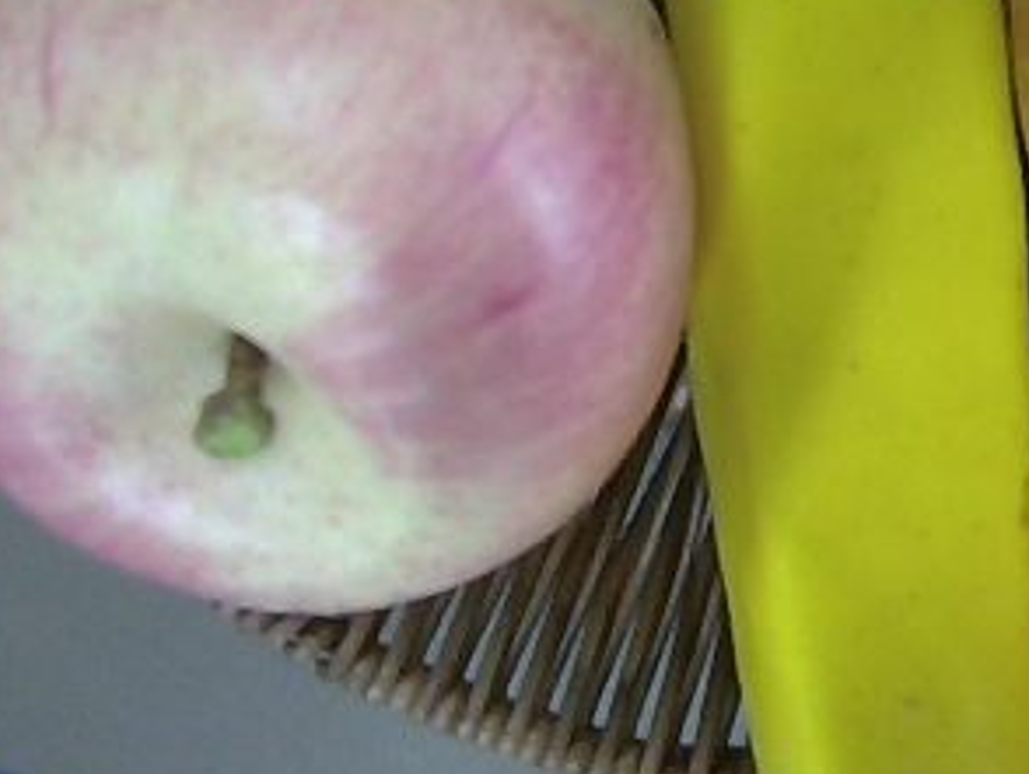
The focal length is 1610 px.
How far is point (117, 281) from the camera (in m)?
0.143
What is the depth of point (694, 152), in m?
0.164
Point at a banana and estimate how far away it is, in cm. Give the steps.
Location: (862, 387)
Edge pixels: (692, 350), (1027, 296)
Span in the image = sqrt((1027 - 692)^2 + (350 - 296)^2) = 339 px
Real span ≈ 3.6 cm
Depth = focal length * real span / span in the image = 1610 * 3.6 / 339 = 17.1 cm
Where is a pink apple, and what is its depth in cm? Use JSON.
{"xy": [295, 106], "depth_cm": 13.6}
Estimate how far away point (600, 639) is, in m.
0.214
